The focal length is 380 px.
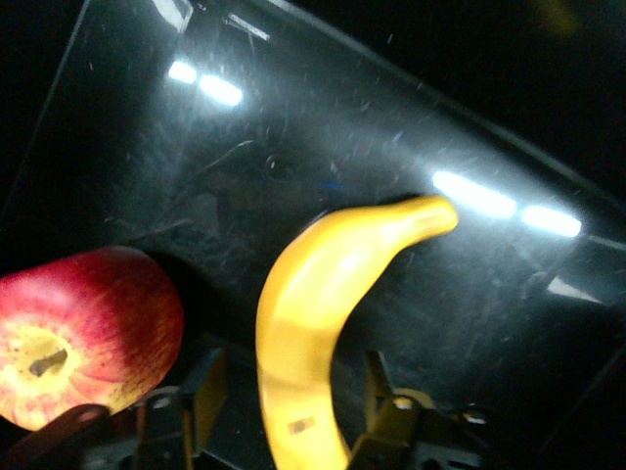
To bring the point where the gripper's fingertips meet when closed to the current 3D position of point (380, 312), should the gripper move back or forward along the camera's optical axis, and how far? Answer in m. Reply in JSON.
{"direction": "forward", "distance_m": 0.021}

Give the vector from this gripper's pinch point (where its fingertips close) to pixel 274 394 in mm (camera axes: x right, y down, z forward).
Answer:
(-6, -1, -14)

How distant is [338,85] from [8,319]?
6.11 inches

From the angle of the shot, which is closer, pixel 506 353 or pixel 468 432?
pixel 468 432

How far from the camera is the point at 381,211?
15.0 centimetres

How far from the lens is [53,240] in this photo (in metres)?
0.192

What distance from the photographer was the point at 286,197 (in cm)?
17.9

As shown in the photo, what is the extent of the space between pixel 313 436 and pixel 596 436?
0.430 ft

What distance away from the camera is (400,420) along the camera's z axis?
107 millimetres

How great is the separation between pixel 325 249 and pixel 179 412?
0.072 meters

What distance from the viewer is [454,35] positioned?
162 millimetres

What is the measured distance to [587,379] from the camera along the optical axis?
0.182 metres

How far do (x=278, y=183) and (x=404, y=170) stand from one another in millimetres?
59

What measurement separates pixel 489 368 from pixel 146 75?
0.707 ft

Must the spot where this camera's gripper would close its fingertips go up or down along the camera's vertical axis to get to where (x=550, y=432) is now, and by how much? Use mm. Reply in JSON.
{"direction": "down", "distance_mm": 34}

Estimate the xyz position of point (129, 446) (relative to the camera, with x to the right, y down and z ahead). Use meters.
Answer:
(-0.051, 0.057, 0.103)

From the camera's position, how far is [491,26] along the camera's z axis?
0.160 metres

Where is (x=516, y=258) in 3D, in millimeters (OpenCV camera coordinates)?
(94, 9, 176)

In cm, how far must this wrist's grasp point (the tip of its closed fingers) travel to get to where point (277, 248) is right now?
6.2

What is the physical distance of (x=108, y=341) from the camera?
0.425 ft

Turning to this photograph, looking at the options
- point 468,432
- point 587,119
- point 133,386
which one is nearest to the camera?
point 468,432

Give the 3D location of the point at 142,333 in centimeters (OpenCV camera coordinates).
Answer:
(-6.5, 3.5, 14.0)

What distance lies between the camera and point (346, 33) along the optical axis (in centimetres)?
16.5

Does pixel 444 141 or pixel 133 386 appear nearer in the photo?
pixel 133 386

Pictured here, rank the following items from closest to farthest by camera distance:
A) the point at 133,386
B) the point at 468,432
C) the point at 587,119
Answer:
the point at 468,432
the point at 133,386
the point at 587,119

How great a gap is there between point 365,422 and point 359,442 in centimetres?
11.5
